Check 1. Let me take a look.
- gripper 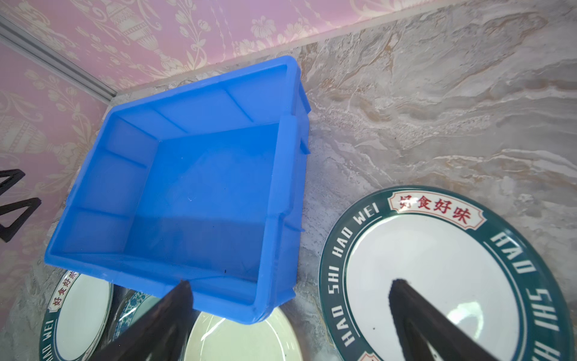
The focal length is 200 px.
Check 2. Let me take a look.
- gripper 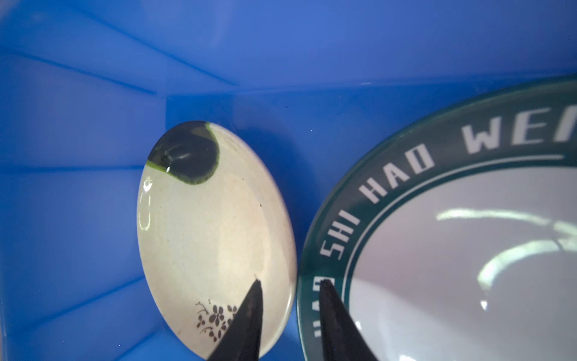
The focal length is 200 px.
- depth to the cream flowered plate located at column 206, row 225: 6 inches
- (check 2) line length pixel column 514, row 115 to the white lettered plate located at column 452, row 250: 2 inches
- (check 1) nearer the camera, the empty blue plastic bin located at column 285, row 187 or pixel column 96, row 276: the empty blue plastic bin located at column 285, row 187
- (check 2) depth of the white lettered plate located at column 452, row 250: 3 inches
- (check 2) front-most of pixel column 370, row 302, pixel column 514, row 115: pixel column 514, row 115
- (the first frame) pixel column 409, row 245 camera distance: 8 inches
